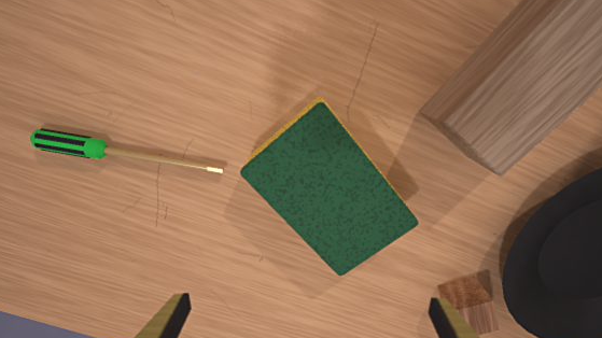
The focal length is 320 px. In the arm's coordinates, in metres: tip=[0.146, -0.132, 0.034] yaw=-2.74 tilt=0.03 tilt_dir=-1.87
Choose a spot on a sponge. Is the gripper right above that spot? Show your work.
Sponge: at (329, 188)
Spot straight below the gripper: (307, 196)
Offset right in the picture: about 0.012 m
Offset up in the picture: about 0.005 m
Picture right, in the arm's axes = (cos(yaw), sin(yaw)) = (cos(-2.74), sin(-2.74)) = (-0.920, -0.391)
Picture up, in the arm's axes = (-sin(yaw), cos(yaw)) = (0.391, -0.920)
Move = offset right * picture right + offset up * picture up = 0.012 * (-0.920, -0.391) + 0.005 * (0.391, -0.920) = (-0.009, -0.009) m
Goal = tip + move = (0.146, -0.132) + (-0.009, -0.009) = (0.137, -0.141) m
Length of the move = sqrt((-0.009)^2 + (-0.009)^2) = 0.013 m
Lined up (within 0.02 m)? 0.013 < 0.02, so yes
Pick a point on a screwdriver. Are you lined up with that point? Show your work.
Screwdriver: at (101, 150)
Spot straight below the gripper: (307, 196)
Offset right in the picture: about -0.129 m
Offset up in the picture: about 0.021 m
Picture right, in the arm's axes = (cos(yaw), sin(yaw)) = (cos(-2.74), sin(-2.74)) = (-0.920, -0.391)
Picture up, in the arm's axes = (-sin(yaw), cos(yaw)) = (0.391, -0.920)
Move = offset right * picture right + offset up * picture up = -0.129 * (-0.920, -0.391) + 0.021 * (0.391, -0.920) = (0.127, 0.031) m
Goal = tip + move = (0.146, -0.132) + (0.127, 0.031) = (0.273, -0.101) m
Length of the move = sqrt(0.127^2 + 0.031^2) = 0.131 m
Lined up (within 0.02 m)? 0.131 >= 0.02, so no
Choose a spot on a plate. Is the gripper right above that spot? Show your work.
Plate: at (585, 261)
Spot straight below the gripper: (307, 196)
Offset right in the picture: about 0.205 m
Offset up in the picture: about -0.062 m
Picture right, in the arm's axes = (cos(yaw), sin(yaw)) = (cos(-2.74), sin(-2.74)) = (-0.920, -0.391)
Picture up, in the arm's axes = (-sin(yaw), cos(yaw)) = (0.391, -0.920)
Move = offset right * picture right + offset up * picture up = 0.205 * (-0.920, -0.391) + (-0.062) * (0.391, -0.920) = (-0.213, -0.023) m
Goal = tip + move = (0.146, -0.132) + (-0.213, -0.023) = (-0.067, -0.155) m
Length of the move = sqrt((-0.213)^2 + (-0.023)^2) = 0.214 m
Lined up (within 0.02 m)? 0.214 >= 0.02, so no
